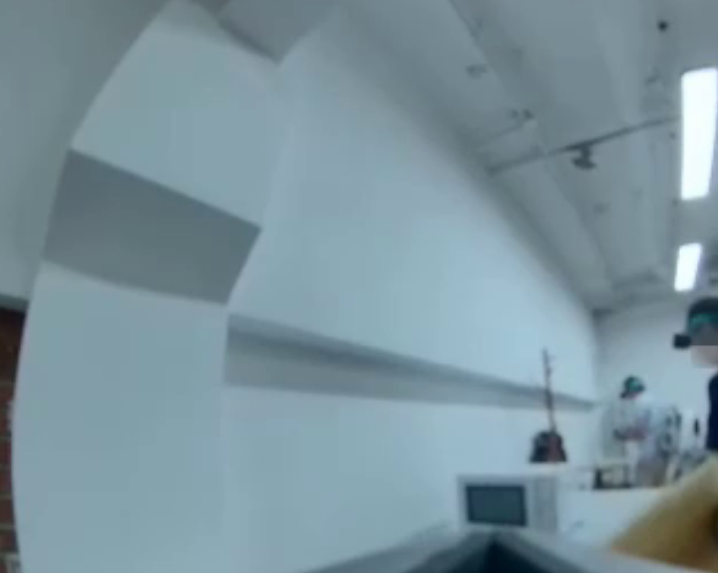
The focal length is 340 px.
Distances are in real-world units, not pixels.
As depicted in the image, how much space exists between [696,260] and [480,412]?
3526 millimetres

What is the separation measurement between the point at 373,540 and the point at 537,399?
5.907 feet

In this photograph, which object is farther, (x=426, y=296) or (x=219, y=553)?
(x=426, y=296)

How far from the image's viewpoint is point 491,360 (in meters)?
1.699

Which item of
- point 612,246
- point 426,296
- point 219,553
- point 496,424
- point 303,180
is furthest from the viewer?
point 612,246

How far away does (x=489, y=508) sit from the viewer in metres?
1.026

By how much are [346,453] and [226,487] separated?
0.426 m

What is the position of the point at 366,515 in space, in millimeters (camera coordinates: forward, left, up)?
(1064, 20, -788)

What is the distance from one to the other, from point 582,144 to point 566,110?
1.088 ft

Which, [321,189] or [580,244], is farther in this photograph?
[580,244]

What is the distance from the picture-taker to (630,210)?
8.125 feet

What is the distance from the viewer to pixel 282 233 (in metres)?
1.077

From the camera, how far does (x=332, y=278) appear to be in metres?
1.158

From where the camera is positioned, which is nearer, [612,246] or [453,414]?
[453,414]

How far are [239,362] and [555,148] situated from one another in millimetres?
2387

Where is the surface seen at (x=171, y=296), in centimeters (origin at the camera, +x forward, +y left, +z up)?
(75.7, 40.2, -1.0)

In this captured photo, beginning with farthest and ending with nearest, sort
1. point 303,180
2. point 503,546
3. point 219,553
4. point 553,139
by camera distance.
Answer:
point 553,139 → point 303,180 → point 219,553 → point 503,546

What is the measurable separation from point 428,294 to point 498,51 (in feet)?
4.755

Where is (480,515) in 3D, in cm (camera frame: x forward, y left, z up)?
(104.3, -40.6, -85.5)

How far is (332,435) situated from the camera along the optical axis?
1.120m

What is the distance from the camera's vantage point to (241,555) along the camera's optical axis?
0.778m

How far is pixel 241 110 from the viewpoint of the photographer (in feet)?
2.889

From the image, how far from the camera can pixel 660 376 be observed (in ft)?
10.007
